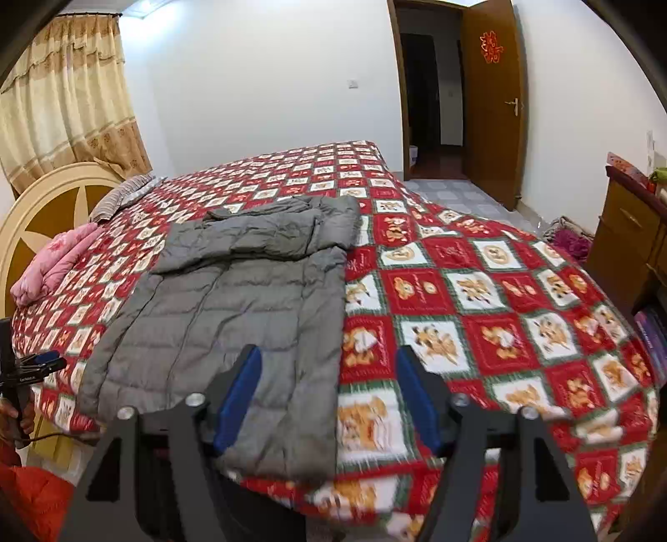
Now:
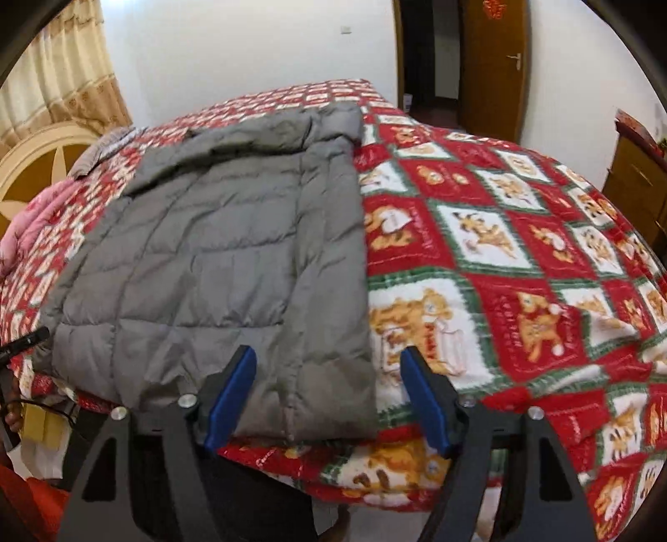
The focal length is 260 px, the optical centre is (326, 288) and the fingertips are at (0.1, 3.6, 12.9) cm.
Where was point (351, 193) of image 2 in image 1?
[336, 317]
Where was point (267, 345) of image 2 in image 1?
[277, 422]
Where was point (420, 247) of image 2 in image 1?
[378, 364]
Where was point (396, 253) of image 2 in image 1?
[360, 369]
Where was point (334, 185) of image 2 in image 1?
[325, 305]
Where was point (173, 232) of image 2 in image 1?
[207, 331]
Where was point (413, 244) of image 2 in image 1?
[374, 362]
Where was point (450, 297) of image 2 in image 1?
[389, 402]
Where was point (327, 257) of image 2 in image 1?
[315, 375]
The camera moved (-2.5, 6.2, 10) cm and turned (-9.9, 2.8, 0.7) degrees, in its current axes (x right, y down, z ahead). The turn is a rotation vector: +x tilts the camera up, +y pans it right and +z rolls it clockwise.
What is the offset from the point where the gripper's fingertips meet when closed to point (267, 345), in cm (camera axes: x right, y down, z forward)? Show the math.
In image 1: (277, 422)
Lens distortion: too large to triangulate
Estimated depth ≈ 16.4 cm
Right of the camera ≈ -3.9 cm
Down from the camera ≈ 3.8 cm
Offset = (right, down, depth) - fingertips = (-3.9, 3.8, 16.4) - (0.1, 3.6, 12.9) = (-4.0, 0.2, 3.5) cm
If I closed now, would that point be between the fingertips? no
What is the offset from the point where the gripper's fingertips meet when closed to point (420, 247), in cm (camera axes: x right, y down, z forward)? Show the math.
In image 1: (378, 364)
Lens distortion: too large to triangulate
Estimated depth ≈ 17.3 cm
Right of the camera ≈ 6.7 cm
Down from the camera ≈ -2.9 cm
Offset = (right, down, depth) - fingertips = (6.7, -2.9, 17.3) - (0.1, 3.6, 12.9) = (6.6, -6.5, 4.4) cm
If I closed now, would that point be between the fingertips? no
